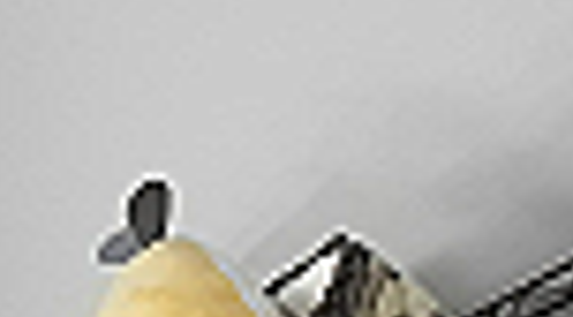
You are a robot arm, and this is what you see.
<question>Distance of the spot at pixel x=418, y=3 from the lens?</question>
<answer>Maybe 44.0cm.</answer>
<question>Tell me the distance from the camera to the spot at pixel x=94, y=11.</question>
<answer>The spot at pixel x=94, y=11 sits about 54.4cm away.</answer>
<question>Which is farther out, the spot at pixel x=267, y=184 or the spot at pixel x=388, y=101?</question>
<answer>The spot at pixel x=267, y=184, it's more distant.</answer>
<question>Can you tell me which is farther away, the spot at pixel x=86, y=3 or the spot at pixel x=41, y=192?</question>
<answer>It would be the spot at pixel x=41, y=192.</answer>
